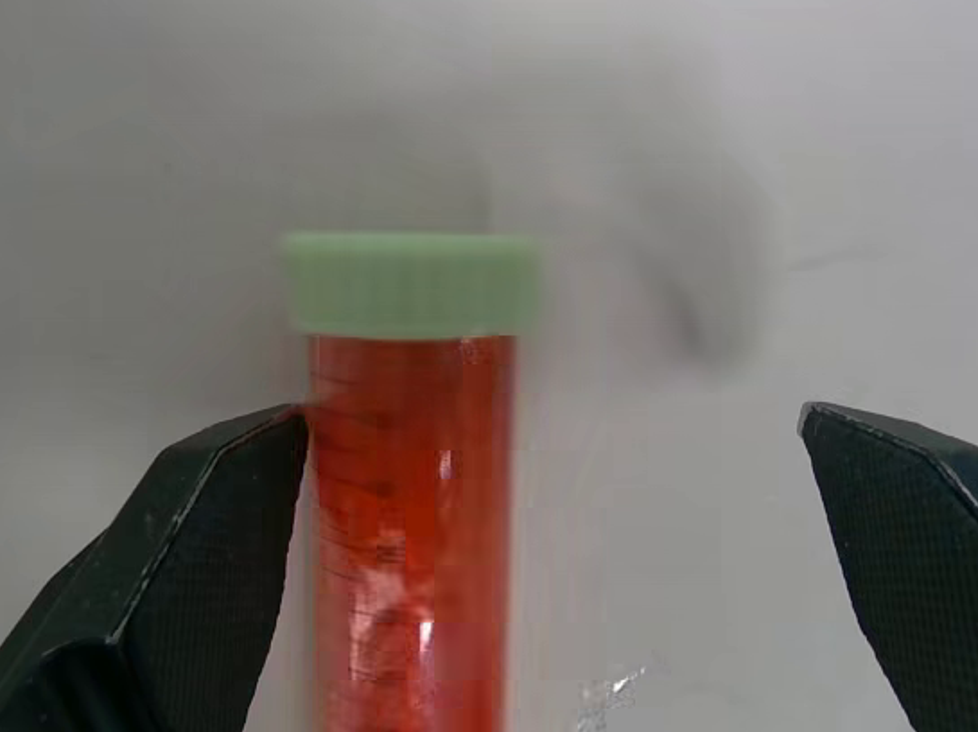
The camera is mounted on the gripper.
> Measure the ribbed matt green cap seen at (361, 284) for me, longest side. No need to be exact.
0.04 metres
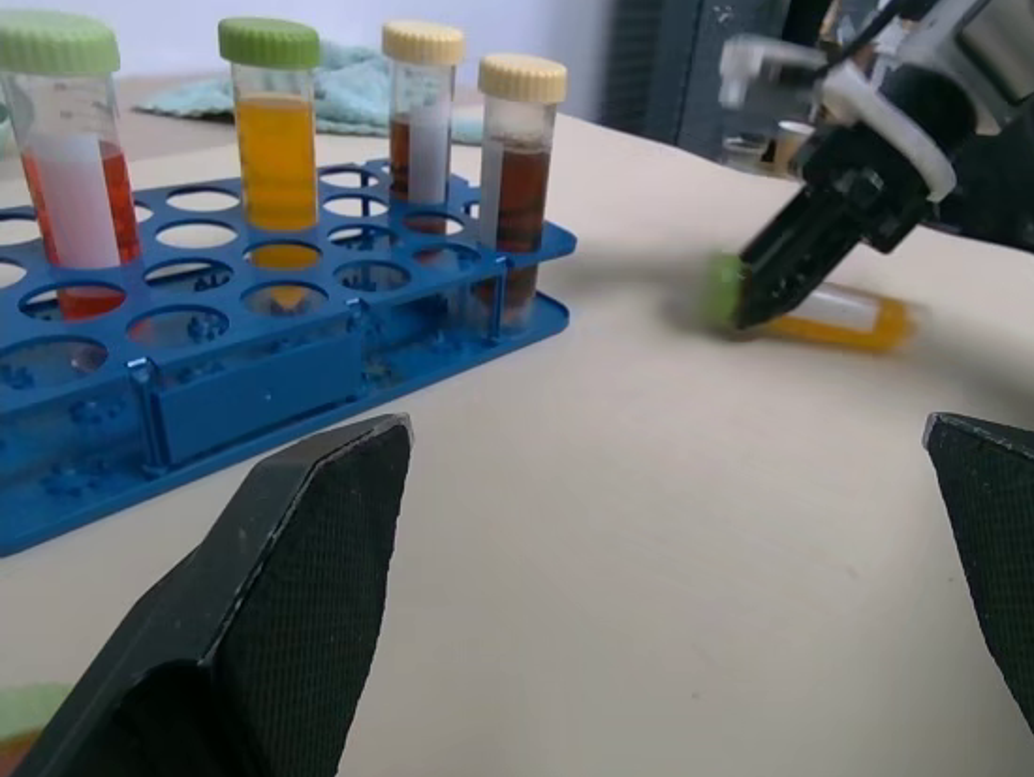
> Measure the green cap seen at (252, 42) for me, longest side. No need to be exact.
0.03 metres
